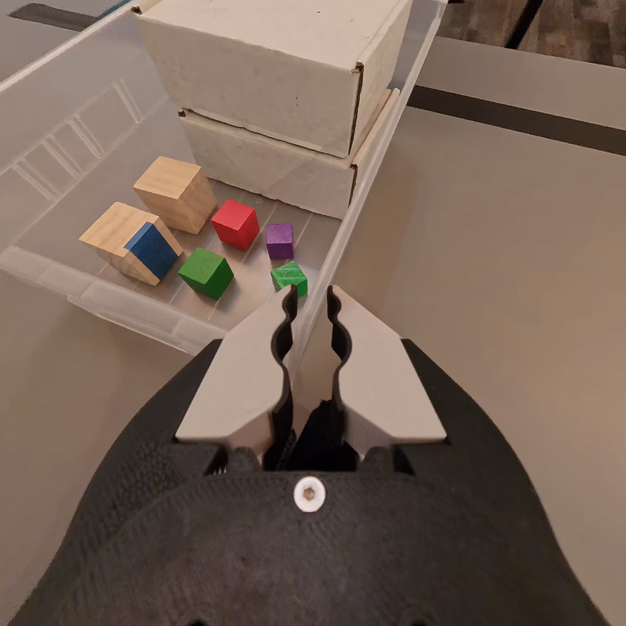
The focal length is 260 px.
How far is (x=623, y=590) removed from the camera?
0.136 metres

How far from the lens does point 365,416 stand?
68mm

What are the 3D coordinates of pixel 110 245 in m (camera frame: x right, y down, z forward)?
(-0.136, -0.046, 0.176)

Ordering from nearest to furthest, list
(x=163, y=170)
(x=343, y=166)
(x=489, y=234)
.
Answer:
(x=343, y=166), (x=163, y=170), (x=489, y=234)

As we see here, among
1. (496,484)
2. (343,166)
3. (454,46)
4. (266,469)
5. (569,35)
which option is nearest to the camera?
(496,484)

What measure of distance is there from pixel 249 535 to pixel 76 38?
316 mm

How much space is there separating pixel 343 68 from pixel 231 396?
0.171 meters

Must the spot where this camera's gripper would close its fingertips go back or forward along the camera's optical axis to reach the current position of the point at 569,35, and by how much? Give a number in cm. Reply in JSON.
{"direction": "forward", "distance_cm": 181.3}

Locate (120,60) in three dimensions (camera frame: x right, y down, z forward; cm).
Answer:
(-15.5, -20.4, 21.2)

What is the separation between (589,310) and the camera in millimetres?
203

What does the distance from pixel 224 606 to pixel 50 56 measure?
303 mm

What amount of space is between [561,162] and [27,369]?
0.504 m

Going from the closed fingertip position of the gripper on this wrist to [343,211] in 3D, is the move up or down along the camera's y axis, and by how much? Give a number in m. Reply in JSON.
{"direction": "up", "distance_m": 0.070}

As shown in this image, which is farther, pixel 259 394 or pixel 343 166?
pixel 343 166

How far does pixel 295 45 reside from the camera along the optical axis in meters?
0.147

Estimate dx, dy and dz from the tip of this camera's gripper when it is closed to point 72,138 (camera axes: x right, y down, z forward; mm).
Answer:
(-185, -119, 48)

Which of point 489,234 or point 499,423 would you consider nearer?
point 499,423

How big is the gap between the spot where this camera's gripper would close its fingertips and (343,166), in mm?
96

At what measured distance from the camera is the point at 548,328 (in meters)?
0.197

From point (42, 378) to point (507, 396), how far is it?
0.317 m

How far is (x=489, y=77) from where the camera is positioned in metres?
0.337

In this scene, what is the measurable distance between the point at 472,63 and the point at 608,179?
0.235 metres

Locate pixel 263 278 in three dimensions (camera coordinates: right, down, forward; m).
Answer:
(-0.040, -0.028, 0.212)

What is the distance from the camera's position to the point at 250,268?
0.216m

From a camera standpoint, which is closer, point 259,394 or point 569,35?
point 259,394

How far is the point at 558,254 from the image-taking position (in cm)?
22.5

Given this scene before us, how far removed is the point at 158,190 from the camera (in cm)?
19.8
